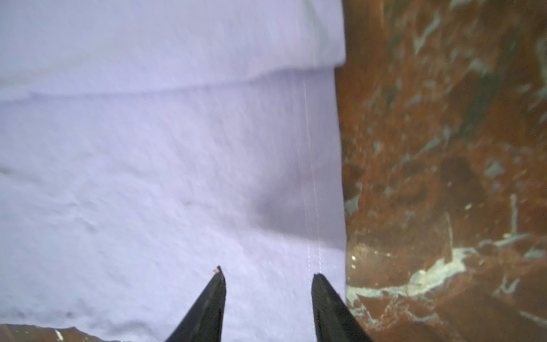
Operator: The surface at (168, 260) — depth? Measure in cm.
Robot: It's roughly 13.8 cm from the lens.
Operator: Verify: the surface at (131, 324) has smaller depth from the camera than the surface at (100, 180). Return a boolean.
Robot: False
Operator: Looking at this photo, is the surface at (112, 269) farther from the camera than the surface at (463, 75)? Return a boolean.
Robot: True
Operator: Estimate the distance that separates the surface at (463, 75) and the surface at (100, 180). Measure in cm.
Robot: approx 21.6 cm
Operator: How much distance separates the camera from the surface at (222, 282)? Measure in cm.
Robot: Estimated at 8.9 cm.
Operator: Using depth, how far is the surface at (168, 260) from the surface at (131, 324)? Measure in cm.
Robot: The distance is about 7.5 cm.
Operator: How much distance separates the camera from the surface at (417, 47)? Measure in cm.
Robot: Approximately 9.0 cm.
